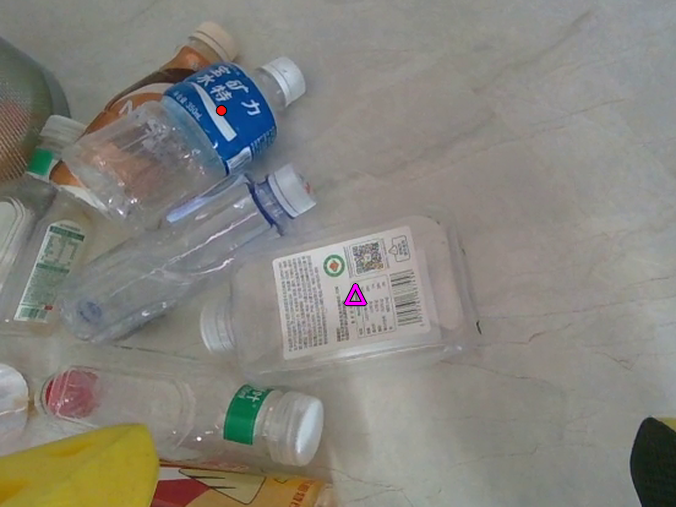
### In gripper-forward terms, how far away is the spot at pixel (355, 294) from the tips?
around 16.6cm

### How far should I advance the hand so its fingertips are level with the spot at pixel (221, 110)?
around 24.2cm

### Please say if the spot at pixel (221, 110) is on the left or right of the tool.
left

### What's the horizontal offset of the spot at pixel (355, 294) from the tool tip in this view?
left: 1.9cm

